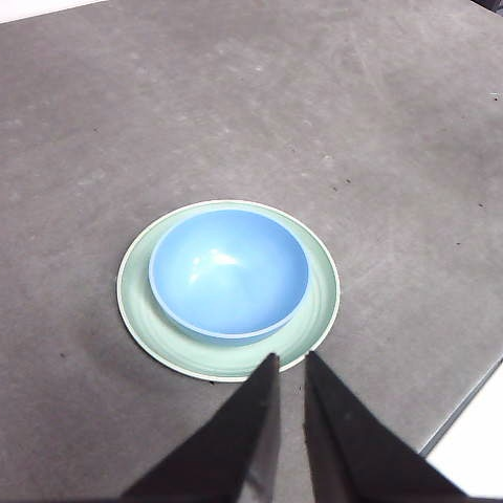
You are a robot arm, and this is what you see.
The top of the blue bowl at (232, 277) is 42 mm above the tabletop.
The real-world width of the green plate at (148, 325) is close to 206 mm.
